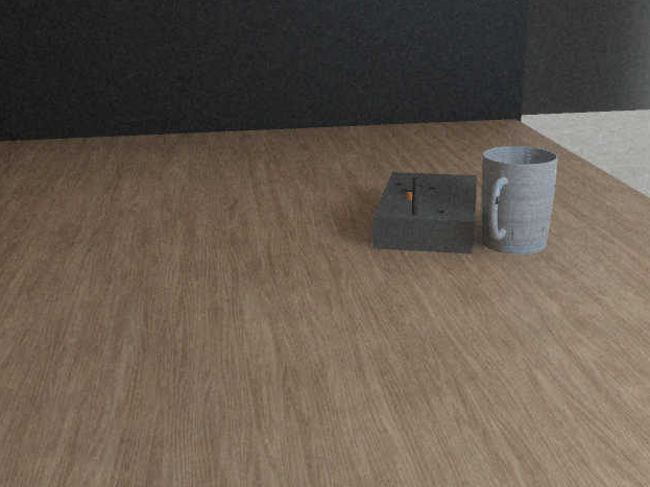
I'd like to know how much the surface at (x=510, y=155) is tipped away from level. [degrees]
~90 degrees
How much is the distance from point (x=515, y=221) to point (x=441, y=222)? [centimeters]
~9 centimeters
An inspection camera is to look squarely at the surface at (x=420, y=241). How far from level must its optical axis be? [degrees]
~0 degrees
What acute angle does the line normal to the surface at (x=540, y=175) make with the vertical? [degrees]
~89 degrees
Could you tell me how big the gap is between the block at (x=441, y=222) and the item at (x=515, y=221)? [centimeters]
~1 centimeter
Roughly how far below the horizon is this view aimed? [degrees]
~20 degrees
